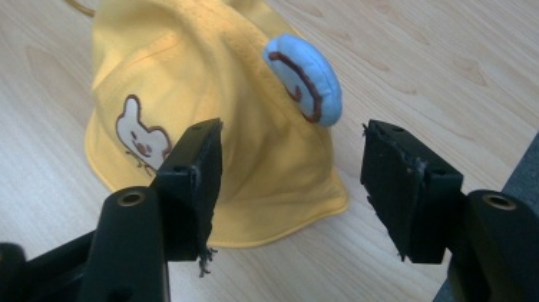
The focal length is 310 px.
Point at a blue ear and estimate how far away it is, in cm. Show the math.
Position in the image: (294, 60)
Edges: (279, 36), (337, 120)
Size in the image = sqrt((337 - 279)**2 + (120 - 36)**2) = 102 px
Real size ~ 4.2 cm
Depth = focal length * real size / size in the image = 310 * 4.2 / 102 = 12.8 cm
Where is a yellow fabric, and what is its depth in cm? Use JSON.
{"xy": [185, 26], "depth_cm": 14.3}
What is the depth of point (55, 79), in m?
0.261
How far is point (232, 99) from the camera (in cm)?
13.9
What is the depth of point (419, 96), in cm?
29.3
